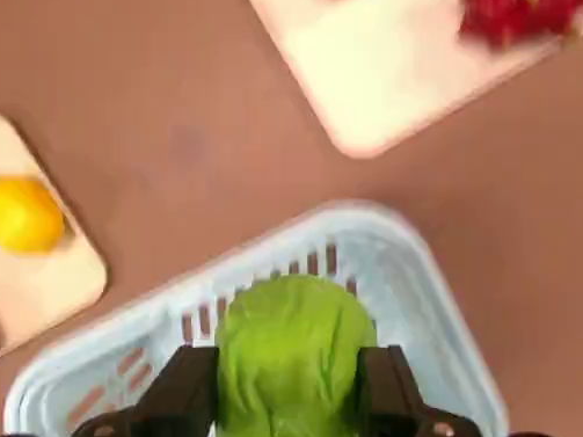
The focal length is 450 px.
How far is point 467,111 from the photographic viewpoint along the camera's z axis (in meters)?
0.434

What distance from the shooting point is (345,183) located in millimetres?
453

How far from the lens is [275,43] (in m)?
0.436

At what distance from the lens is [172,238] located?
476 mm

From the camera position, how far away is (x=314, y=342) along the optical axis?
0.132 meters

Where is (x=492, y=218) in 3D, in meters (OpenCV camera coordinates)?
(0.206, 0.000, 0.448)

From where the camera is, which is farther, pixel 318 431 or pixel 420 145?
pixel 420 145

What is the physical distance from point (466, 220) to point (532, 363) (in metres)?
0.178

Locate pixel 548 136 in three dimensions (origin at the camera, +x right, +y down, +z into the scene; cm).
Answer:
(25.7, -8.3, 43.1)

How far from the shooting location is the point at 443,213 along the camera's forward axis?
451 mm

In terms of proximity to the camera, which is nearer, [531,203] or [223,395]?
[223,395]

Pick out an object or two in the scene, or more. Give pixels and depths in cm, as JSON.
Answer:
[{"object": "basket", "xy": [352, 224], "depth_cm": 28.3}, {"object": "green apple", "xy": [289, 369], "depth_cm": 12.8}]

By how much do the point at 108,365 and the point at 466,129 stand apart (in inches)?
16.06

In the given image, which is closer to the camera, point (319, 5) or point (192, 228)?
point (319, 5)

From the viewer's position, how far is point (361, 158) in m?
0.448

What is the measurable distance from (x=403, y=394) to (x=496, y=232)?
388 mm

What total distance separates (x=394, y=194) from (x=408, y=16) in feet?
0.562

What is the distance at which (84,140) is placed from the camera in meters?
0.466
